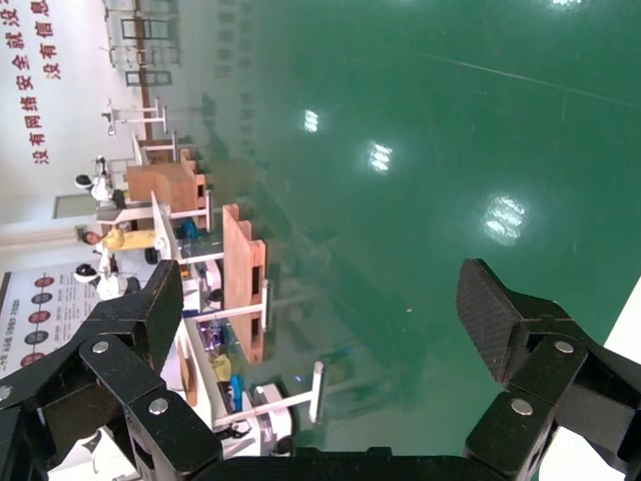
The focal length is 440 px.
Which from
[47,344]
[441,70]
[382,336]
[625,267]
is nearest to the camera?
[625,267]

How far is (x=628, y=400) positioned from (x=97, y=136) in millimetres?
5469

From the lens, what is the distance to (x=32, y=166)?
4594 mm

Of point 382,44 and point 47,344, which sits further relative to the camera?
point 47,344

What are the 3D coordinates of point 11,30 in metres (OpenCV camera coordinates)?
(-3.062, -2.083, 4.124)

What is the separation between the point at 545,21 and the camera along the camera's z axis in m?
0.320

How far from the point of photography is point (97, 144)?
4793mm

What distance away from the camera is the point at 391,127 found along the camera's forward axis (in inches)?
19.79

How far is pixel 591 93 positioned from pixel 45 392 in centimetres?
34.4

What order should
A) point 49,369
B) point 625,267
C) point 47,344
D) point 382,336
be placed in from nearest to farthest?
1. point 49,369
2. point 625,267
3. point 382,336
4. point 47,344

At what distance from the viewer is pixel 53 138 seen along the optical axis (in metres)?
4.591

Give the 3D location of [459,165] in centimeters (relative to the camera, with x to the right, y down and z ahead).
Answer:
(12.9, -7.0, 41.7)

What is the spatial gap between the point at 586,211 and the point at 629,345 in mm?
93

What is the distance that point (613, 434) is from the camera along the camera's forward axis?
0.333ft

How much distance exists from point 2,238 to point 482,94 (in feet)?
17.400

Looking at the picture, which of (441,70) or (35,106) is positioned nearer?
(441,70)

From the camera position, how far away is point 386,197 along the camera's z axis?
1.755 feet

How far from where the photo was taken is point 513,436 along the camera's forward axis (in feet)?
0.265

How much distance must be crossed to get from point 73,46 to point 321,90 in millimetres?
4876

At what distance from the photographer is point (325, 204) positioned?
69.3 cm

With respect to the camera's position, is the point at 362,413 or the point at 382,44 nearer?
the point at 382,44

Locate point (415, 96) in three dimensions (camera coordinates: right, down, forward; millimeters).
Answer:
(97, -148, 457)

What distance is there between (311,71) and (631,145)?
47.3 centimetres
